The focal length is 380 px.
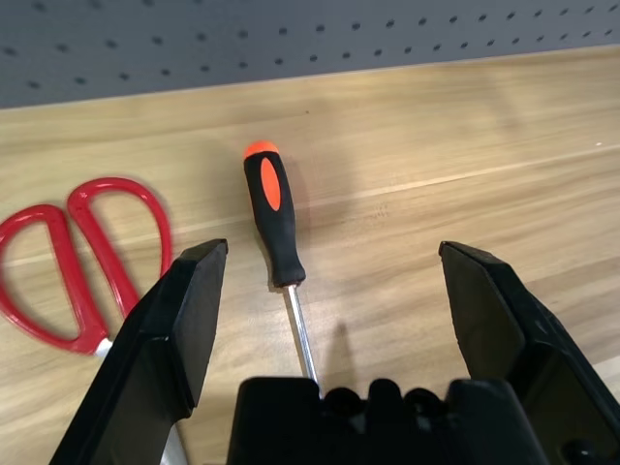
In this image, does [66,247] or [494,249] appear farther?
[494,249]

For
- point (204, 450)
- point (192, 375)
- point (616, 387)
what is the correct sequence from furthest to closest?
point (616, 387) > point (204, 450) > point (192, 375)

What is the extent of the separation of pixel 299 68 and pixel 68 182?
162 mm

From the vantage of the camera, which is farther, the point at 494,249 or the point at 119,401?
the point at 494,249

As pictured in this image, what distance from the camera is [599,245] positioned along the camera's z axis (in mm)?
258

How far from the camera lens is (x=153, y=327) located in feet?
0.267

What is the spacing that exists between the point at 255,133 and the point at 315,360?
14.7 cm

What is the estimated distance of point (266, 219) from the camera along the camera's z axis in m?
0.212

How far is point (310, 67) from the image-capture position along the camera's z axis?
0.859ft

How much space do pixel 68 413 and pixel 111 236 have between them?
3.53 inches

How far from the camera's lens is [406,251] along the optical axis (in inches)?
9.29

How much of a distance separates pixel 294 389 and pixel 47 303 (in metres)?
0.187

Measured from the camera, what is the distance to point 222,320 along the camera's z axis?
20.5cm

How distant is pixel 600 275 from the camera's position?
24.9cm

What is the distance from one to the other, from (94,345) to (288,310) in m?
0.098

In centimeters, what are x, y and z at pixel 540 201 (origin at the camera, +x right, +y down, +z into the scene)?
(16.1, -2.3, 26.4)

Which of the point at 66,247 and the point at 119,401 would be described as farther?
the point at 66,247

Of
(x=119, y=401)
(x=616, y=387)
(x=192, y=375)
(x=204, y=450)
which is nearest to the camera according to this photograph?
(x=119, y=401)

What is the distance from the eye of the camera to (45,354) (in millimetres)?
186

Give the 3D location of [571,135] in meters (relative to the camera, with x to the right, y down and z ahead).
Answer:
(0.201, -0.075, 0.290)

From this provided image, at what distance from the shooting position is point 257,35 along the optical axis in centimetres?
22.6

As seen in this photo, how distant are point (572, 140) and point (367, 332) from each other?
222mm

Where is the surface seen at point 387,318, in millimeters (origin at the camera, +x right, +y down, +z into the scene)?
(45, 48, 218)
